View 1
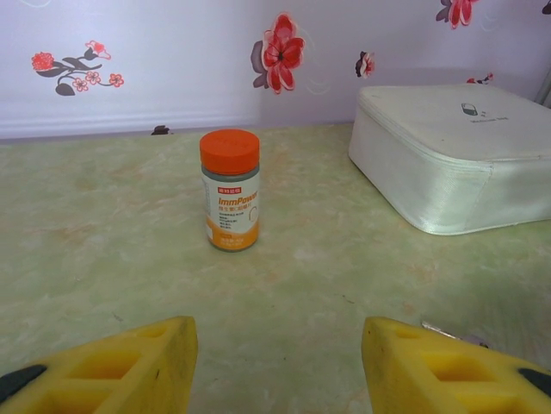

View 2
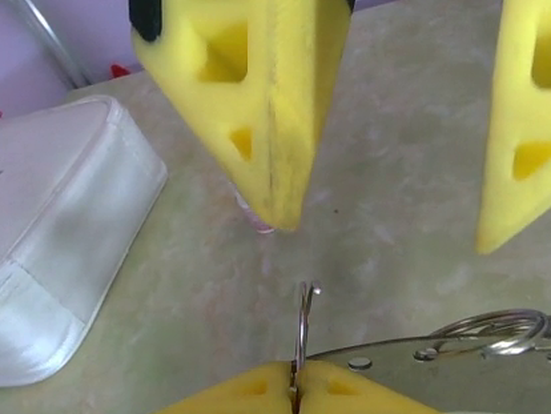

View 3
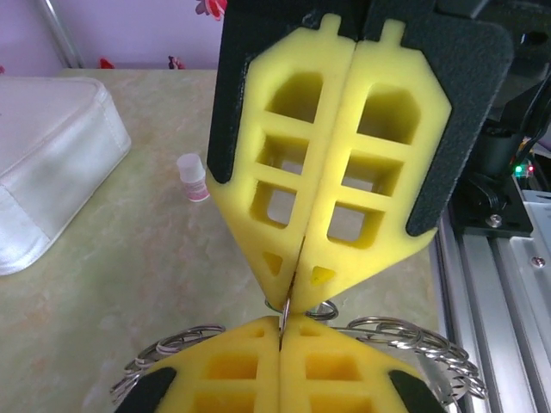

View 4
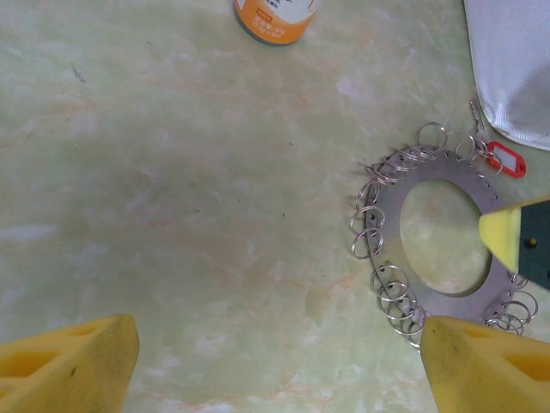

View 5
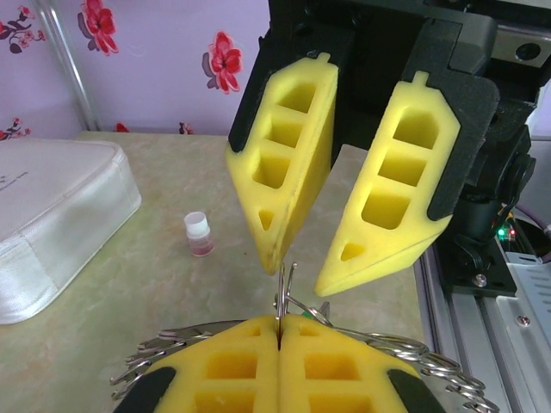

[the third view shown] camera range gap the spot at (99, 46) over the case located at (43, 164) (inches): 15
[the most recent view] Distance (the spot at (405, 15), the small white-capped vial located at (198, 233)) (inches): 13
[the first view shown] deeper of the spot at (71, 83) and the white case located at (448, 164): spot at (71, 83)
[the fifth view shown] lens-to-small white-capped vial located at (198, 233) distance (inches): 16
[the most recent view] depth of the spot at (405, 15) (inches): 4
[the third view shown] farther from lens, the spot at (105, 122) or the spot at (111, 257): spot at (105, 122)
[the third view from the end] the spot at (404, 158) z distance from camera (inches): 3
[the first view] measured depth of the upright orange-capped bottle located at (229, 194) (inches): 11
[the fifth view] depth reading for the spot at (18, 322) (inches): 14
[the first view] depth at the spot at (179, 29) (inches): 19
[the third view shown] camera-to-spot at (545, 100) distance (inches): 11
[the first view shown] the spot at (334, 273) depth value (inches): 13
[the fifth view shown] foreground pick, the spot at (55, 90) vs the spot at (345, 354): spot at (345, 354)
